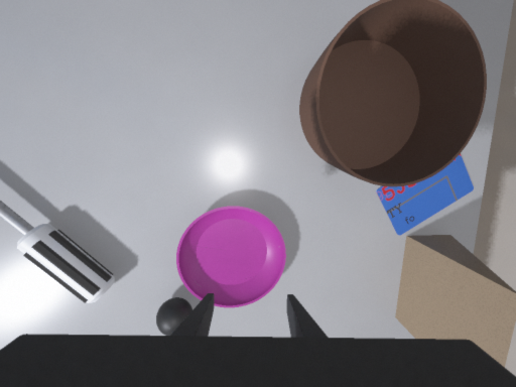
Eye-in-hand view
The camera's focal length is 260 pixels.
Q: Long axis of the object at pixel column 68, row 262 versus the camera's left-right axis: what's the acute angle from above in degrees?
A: 48°
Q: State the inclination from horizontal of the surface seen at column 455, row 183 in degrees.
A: 0°
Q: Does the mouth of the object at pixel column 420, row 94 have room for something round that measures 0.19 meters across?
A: No
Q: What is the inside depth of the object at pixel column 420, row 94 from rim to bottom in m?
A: 0.05 meters
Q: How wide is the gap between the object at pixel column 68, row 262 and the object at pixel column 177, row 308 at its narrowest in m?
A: 0.04 meters
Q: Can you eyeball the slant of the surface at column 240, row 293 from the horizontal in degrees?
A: 41°
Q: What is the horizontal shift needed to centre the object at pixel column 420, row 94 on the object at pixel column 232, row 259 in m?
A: 0.17 meters
